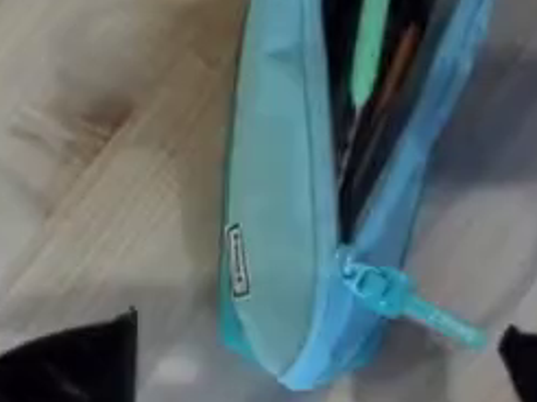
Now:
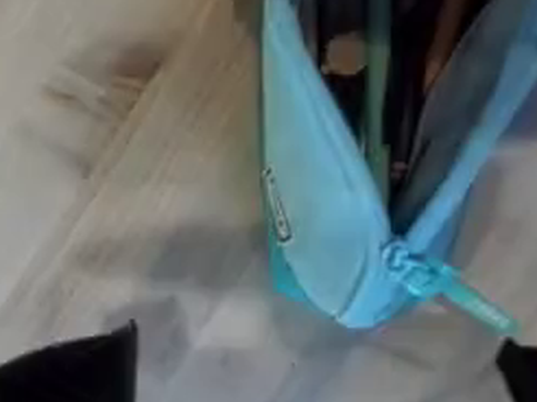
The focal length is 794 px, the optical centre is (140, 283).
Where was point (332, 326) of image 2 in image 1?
[273, 387]
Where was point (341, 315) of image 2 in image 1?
[285, 373]
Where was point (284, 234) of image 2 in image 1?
[241, 290]
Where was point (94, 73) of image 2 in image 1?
[64, 116]
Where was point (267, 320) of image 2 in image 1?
[209, 377]
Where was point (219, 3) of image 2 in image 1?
[188, 64]
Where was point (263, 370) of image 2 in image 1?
out of view
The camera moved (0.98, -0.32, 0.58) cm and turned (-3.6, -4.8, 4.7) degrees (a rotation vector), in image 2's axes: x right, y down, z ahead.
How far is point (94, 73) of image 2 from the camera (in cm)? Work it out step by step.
In image 1: (64, 116)
Lens distortion: small
Without the rotation = (64, 116) rotated by (3.6, 4.8, -4.7) degrees = (114, 68)
Disparity in x = 114 - 94 = 20 px
Pixels from centre = 114 - 140 = -26 px
Depth = (focal length * move right - pixels from centre * move ahead) / disparity = (794 * 0.98 - (-26) * 0.58) / 20 = (778.12 - (-15.08)) / 20 = 793.2 / 20 = 39.7 cm
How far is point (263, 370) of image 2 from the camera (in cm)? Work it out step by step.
In image 1: out of view, so can't triangulate
Depth ~ 39.5 cm
